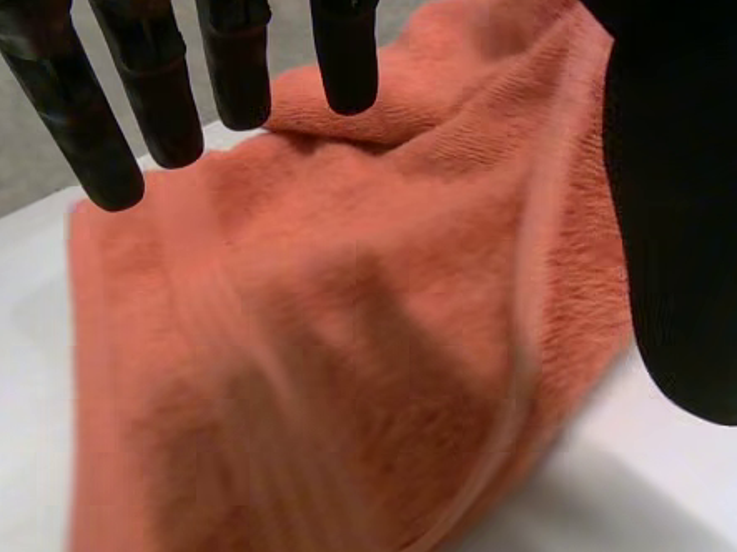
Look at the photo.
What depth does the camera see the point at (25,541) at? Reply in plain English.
Somewhere near 18.5 cm.
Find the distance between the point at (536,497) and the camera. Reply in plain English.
Around 16.2 cm.
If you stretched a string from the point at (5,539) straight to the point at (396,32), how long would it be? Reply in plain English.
Approximately 68.3 cm.
